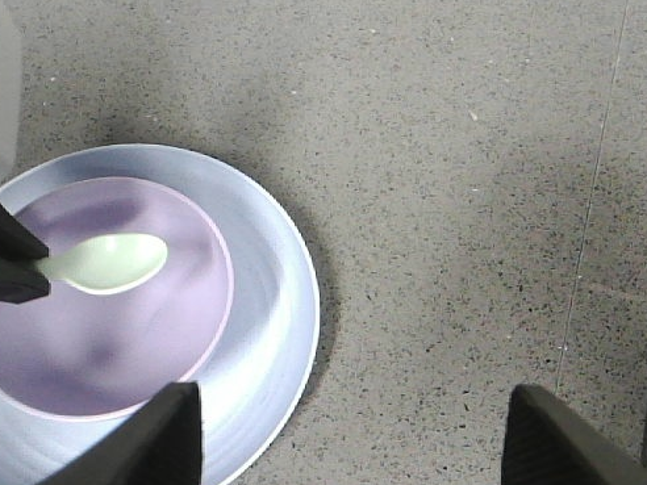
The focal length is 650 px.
The purple bowl @ x=71, y=354 sits toward which compass direction, east or west, if this photo was taken with the camera level and looking south? Return JSON. -> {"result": "east"}
If this photo were rotated a quarter turn clockwise, which part would the purple bowl @ x=71, y=354 end up in, top or bottom? Return JSON. -> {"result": "top"}
